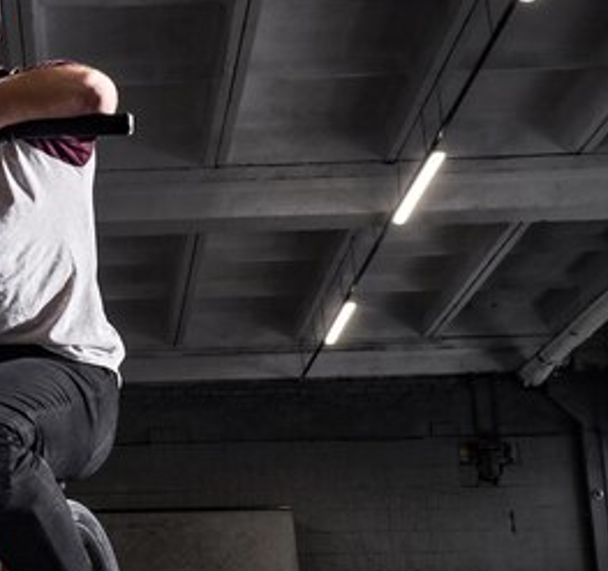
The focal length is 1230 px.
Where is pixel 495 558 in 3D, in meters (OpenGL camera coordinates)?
(1.86, -2.66, -12.00)

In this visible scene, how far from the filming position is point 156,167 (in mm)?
7641

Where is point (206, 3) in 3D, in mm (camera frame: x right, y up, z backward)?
(-488, 1411, -6211)

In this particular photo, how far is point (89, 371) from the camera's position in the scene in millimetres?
1835

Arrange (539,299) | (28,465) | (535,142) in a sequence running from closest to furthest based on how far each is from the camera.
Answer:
1. (28,465)
2. (535,142)
3. (539,299)

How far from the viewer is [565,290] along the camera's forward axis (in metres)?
11.0

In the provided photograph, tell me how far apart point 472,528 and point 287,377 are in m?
2.33

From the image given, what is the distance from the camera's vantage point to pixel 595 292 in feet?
33.6

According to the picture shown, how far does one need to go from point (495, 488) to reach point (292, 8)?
7018mm

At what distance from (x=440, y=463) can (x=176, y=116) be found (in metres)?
5.95

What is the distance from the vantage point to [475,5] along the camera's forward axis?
608 centimetres

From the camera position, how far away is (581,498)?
1226cm

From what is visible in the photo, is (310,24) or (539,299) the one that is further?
(539,299)

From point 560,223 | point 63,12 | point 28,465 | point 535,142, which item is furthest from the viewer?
point 560,223

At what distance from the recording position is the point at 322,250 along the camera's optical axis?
9.56 m

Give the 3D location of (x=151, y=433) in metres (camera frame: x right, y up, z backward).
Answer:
(-1.49, -1.44, -11.95)

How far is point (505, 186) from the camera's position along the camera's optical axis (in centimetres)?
795

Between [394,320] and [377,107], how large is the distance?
4.21m

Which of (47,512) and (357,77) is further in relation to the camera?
(357,77)

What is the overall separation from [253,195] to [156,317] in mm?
3333

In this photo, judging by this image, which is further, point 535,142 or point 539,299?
point 539,299

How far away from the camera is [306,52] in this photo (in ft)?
22.1

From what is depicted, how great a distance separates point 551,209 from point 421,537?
4.95m
